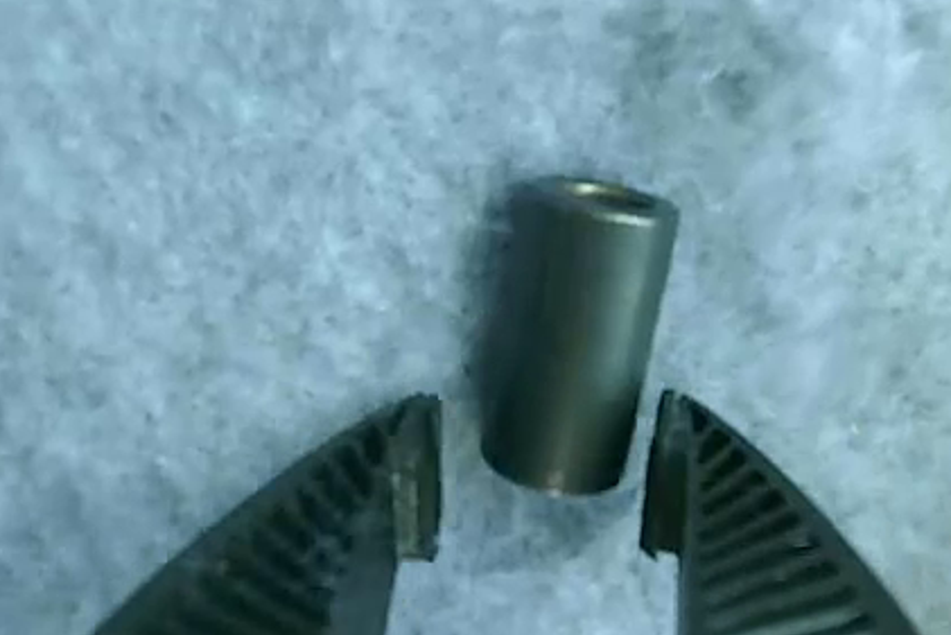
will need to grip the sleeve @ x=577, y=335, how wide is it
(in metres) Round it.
0.02 metres

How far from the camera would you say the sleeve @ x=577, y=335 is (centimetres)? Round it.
11 centimetres

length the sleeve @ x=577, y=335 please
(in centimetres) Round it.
4 centimetres

